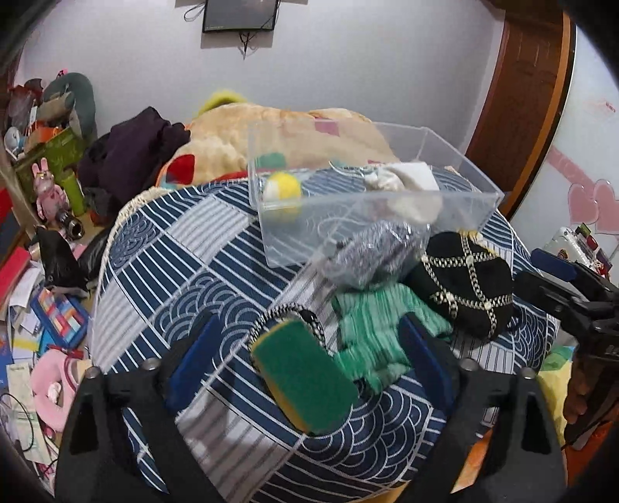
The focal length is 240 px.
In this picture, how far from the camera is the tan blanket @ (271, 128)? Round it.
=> 25 centimetres
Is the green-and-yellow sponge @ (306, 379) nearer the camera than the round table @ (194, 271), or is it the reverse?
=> the green-and-yellow sponge
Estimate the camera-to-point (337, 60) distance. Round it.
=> 114 centimetres
